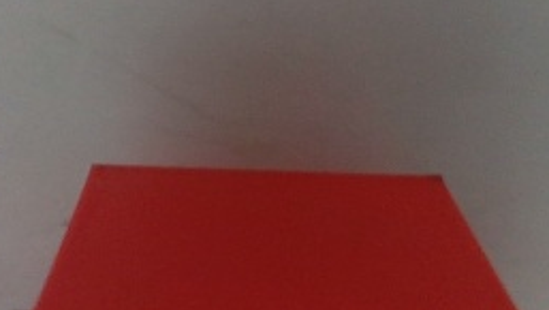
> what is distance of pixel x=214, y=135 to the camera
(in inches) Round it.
6
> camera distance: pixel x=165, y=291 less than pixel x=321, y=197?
Yes.
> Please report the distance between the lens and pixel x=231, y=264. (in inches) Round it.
4
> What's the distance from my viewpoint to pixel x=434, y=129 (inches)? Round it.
6
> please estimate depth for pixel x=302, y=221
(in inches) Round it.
5
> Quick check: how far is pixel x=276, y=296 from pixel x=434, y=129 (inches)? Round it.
2
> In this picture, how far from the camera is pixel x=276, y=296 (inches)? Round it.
4
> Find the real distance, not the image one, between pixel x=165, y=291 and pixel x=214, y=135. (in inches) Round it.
2
